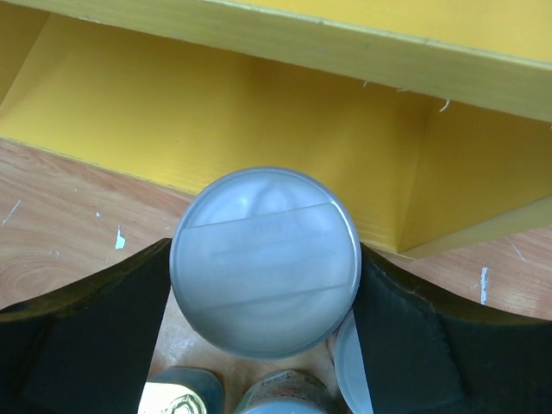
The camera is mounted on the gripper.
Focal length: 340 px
Tell me: right or left, which direction moves the gripper toward the white-lidded can at x=285, y=392?
1: left
2: right

2

Assuming the white-lidded can at x=285, y=392 stays put, should the glossy white plastic lid at x=265, y=249 be carried down or up in the picture to reach it?
1: down
2: up

1

If someone dragged the white-lidded can at x=285, y=392 to the glossy white plastic lid at x=265, y=249, would that drag bring the object closer to the camera or farther from it?
1: farther
2: closer

2

